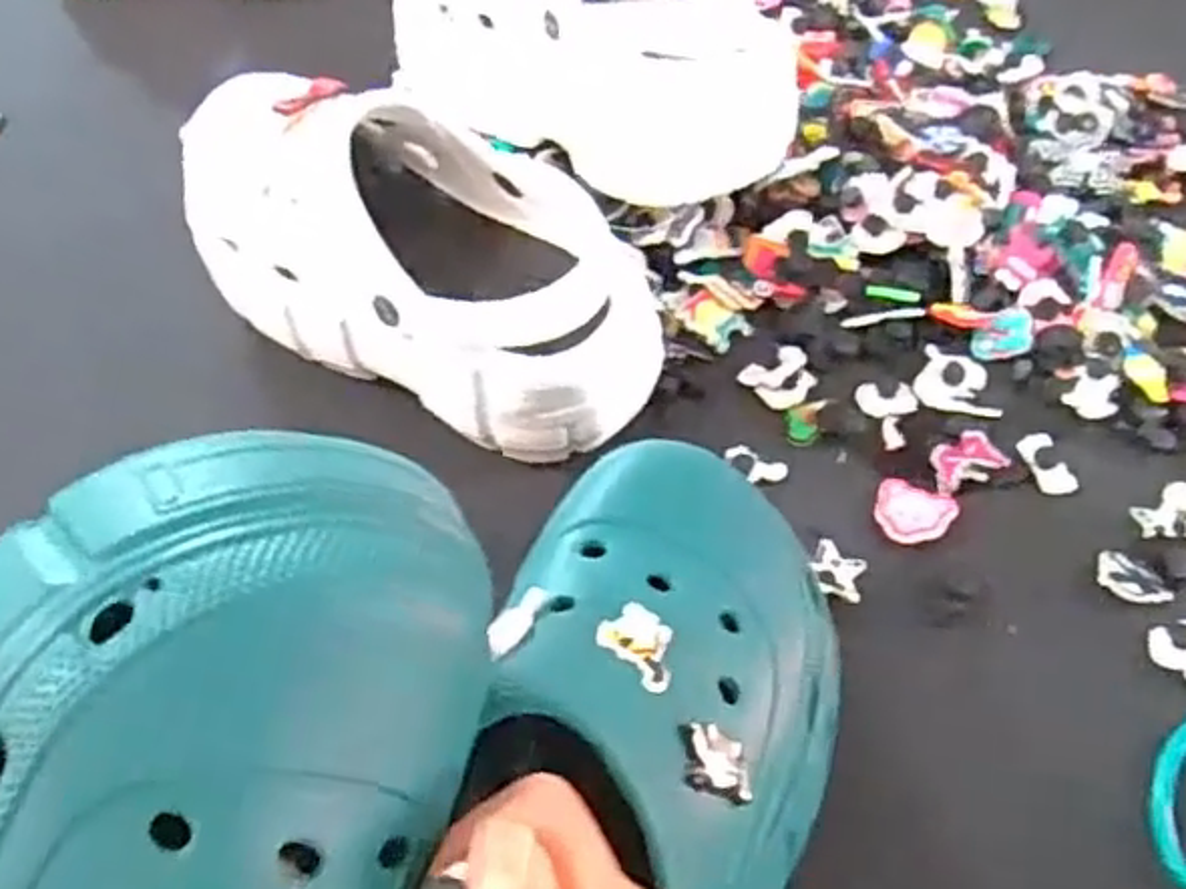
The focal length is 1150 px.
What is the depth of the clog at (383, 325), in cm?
49.6
